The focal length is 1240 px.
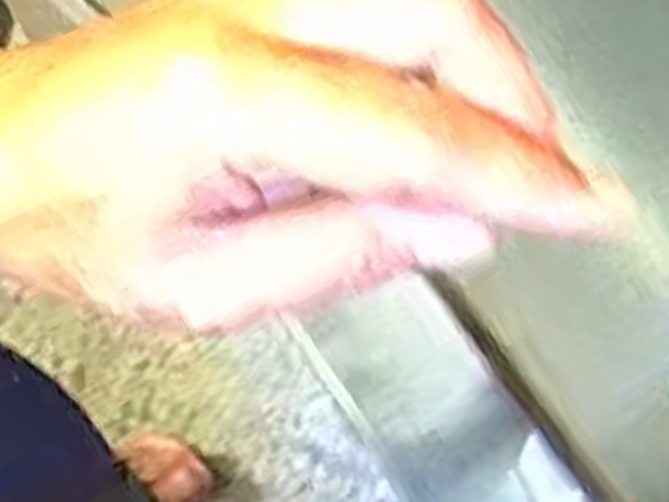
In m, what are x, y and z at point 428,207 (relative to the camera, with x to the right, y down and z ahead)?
(0.019, -0.009, 0.257)

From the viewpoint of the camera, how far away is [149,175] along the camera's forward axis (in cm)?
23.8

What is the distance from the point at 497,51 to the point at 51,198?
9.6 centimetres

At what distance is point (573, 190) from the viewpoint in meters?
0.25

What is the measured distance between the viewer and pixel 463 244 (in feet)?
0.86

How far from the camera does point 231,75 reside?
0.765ft

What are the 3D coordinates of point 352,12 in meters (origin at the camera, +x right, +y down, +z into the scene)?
(0.003, -0.048, 0.246)

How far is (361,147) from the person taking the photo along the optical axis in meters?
0.24

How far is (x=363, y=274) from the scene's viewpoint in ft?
0.86

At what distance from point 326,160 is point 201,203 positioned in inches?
1.12

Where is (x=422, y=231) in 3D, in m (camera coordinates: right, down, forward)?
(0.018, -0.004, 0.260)

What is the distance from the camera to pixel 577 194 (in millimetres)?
248

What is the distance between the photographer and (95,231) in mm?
247

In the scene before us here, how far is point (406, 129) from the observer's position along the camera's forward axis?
0.24 meters
